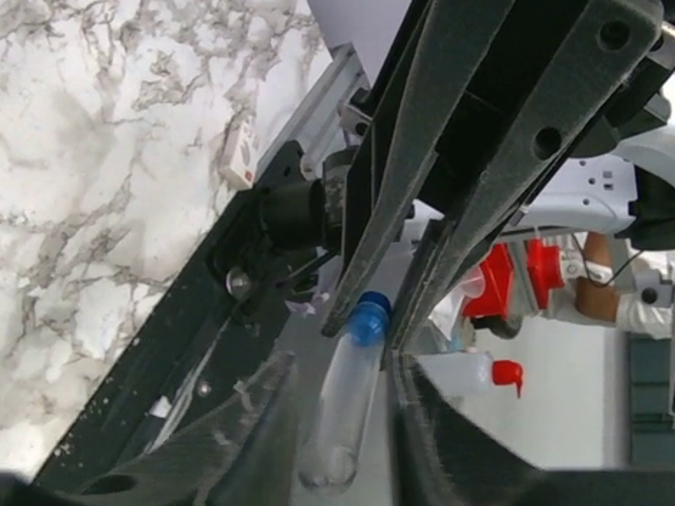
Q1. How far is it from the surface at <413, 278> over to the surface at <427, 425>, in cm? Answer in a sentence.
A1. A string stretched from the surface at <413, 278> to the surface at <427, 425> would measure 9 centimetres.

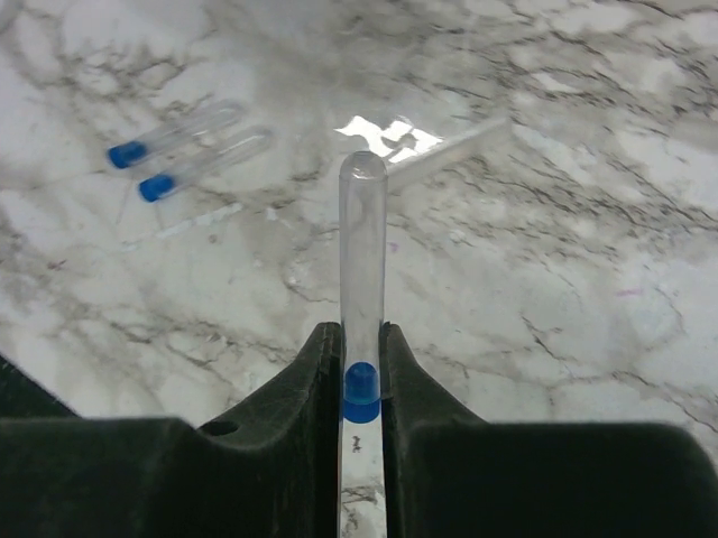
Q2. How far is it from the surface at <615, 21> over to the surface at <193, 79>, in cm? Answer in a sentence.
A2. A string stretched from the surface at <615, 21> to the surface at <193, 79> would measure 22 centimetres.

